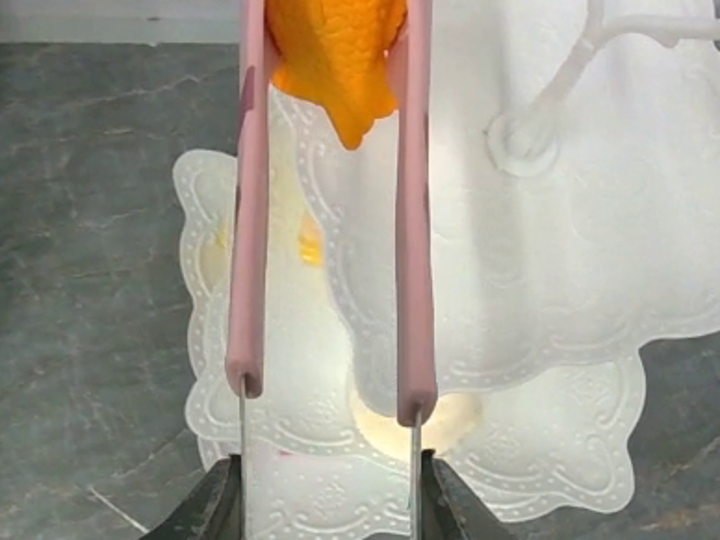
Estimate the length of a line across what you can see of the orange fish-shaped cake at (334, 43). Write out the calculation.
Real span ≈ 2.4 cm
Endpoints: (275, 43), (392, 43)
Span in pixels = 392 − 275 = 117 px
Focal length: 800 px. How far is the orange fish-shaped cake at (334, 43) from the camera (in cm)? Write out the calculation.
Depth = focal length × real span / span in pixels = 800 × 2.4 / 117 = 16.4 cm
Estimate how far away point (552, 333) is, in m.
0.232
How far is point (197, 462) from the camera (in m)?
0.475
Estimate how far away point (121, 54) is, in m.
0.524
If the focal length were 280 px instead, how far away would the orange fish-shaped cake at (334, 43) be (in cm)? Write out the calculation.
Depth = focal length × real span / span in pixels = 280 × 2.4 / 117 = 5.7 cm
